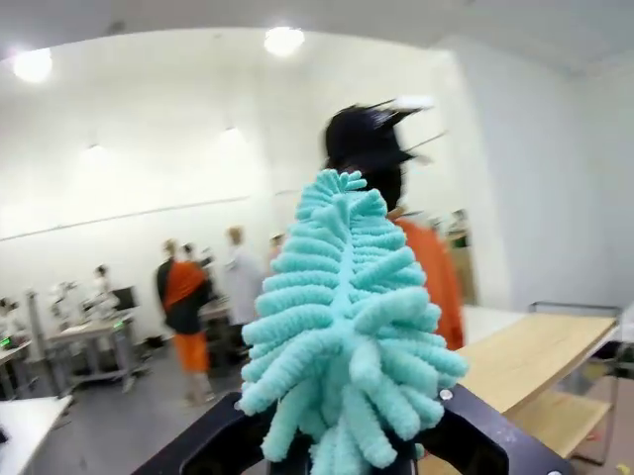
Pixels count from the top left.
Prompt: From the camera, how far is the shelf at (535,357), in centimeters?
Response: The shelf at (535,357) sits about 43.6 centimeters away.

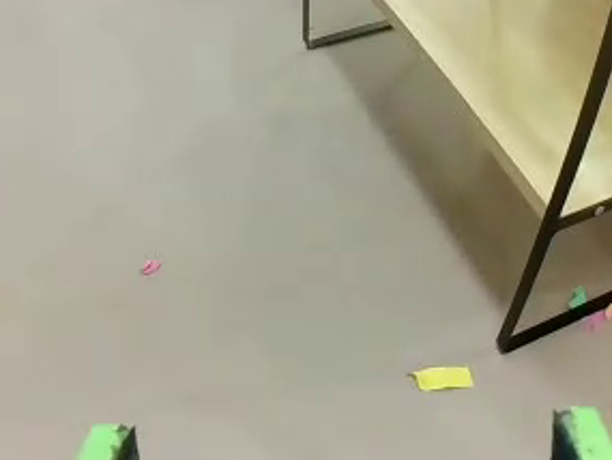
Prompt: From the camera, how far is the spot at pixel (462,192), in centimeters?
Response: The spot at pixel (462,192) sits about 69.0 centimeters away.

